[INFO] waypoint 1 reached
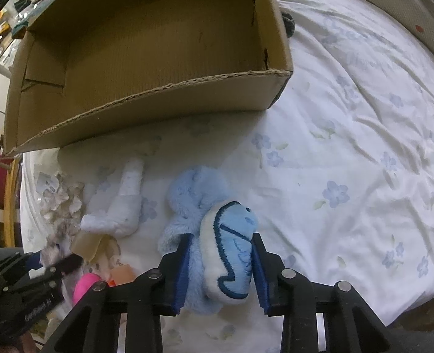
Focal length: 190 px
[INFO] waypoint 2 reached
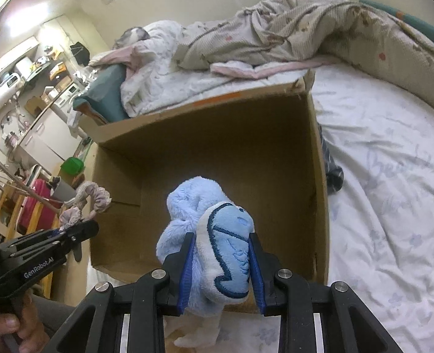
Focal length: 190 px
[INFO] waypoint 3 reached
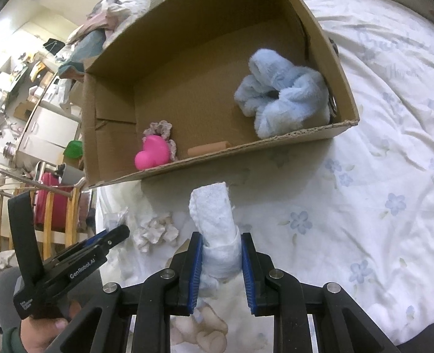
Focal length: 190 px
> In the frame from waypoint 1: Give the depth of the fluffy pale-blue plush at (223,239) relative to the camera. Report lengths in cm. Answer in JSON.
{"answer_cm": 9.6}
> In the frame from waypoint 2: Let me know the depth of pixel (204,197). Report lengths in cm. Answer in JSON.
{"answer_cm": 12.9}
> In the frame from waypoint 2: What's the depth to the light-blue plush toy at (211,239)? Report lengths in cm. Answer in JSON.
{"answer_cm": 9.9}
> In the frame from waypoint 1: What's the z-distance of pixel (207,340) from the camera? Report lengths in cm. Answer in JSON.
{"answer_cm": 11.8}
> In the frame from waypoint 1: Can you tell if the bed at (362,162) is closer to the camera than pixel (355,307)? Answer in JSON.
{"answer": false}
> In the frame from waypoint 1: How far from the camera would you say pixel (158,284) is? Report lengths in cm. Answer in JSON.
{"answer_cm": 6.6}
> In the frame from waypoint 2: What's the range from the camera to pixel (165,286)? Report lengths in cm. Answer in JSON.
{"answer_cm": 6.9}
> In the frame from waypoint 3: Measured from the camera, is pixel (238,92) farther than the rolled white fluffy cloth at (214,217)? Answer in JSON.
{"answer": true}
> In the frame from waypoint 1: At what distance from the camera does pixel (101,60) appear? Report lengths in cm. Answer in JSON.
{"answer_cm": 17.9}
